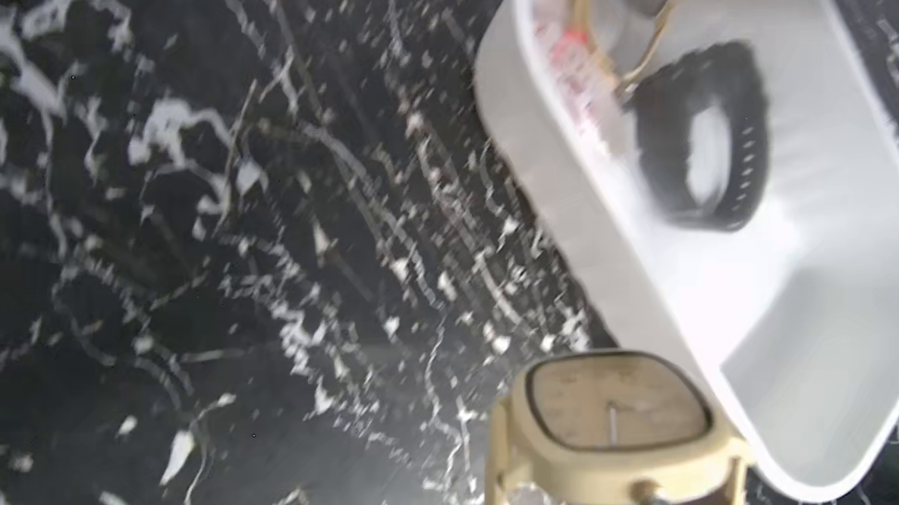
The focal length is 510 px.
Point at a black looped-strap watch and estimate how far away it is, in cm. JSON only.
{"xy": [713, 76], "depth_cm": 23.6}
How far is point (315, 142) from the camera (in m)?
0.19
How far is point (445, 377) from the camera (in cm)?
20.6
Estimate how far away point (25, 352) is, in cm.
15.3
